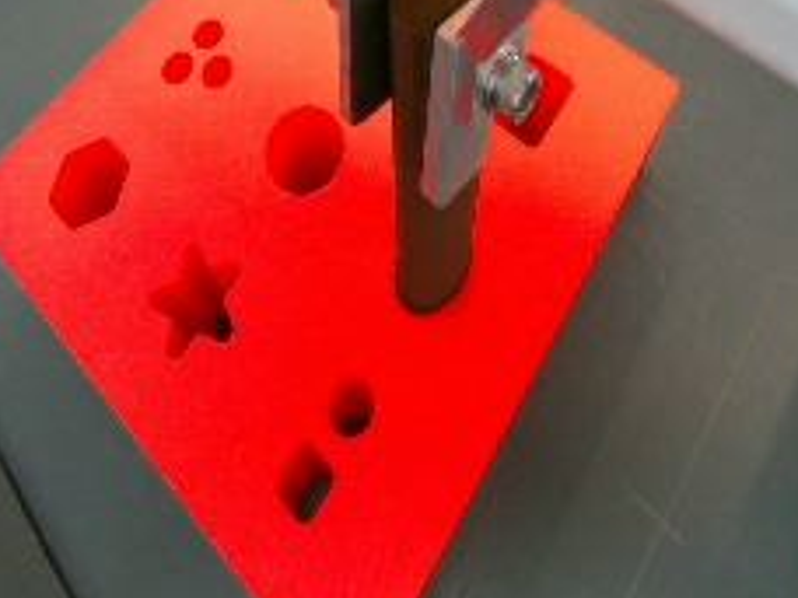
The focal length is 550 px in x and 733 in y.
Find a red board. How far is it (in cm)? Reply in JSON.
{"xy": [481, 477], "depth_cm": 18.4}
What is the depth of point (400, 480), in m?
0.185
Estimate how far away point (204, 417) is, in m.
0.197
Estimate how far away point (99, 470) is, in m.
0.242
